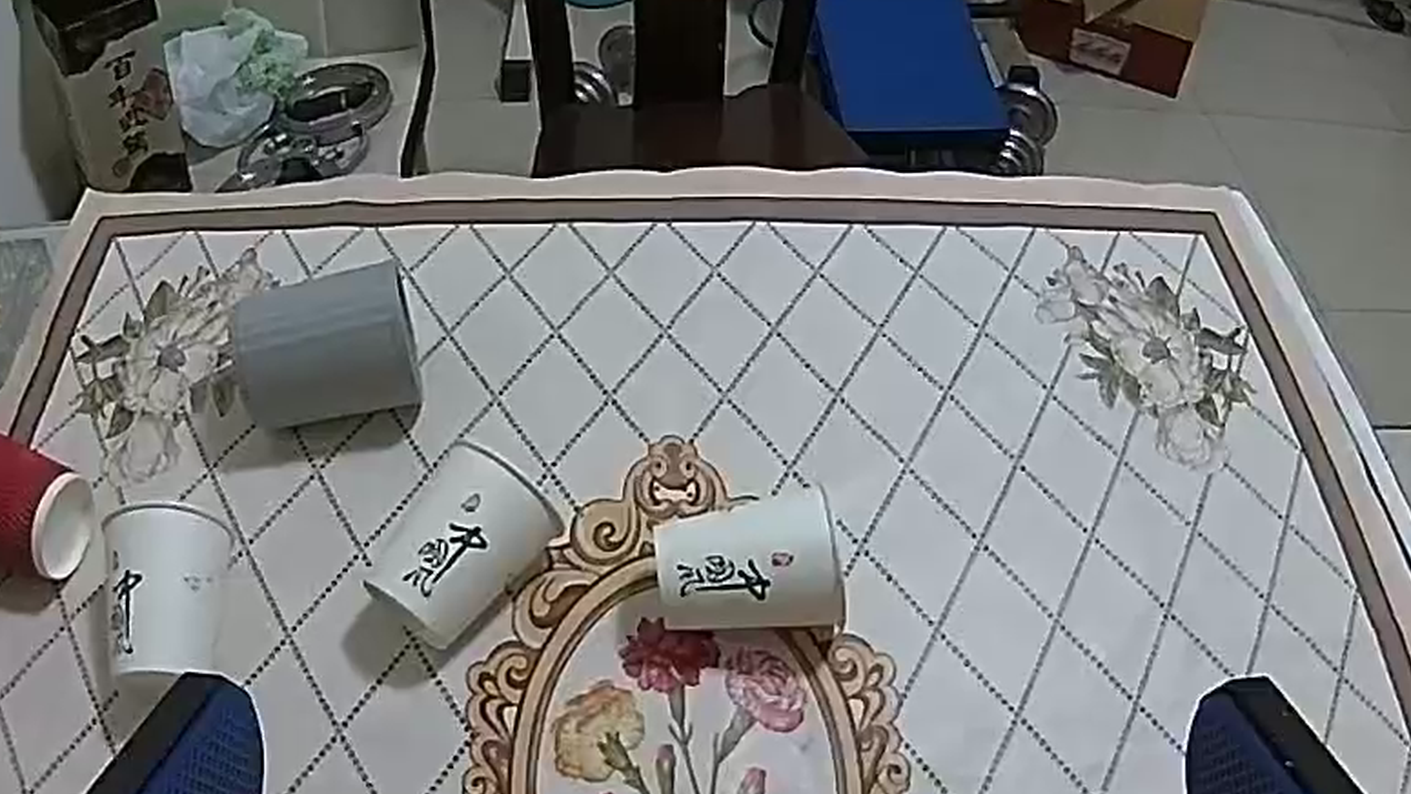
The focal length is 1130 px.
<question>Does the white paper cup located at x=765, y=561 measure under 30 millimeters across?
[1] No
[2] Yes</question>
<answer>1</answer>
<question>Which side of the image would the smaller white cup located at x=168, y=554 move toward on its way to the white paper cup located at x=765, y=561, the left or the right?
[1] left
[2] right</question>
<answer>2</answer>
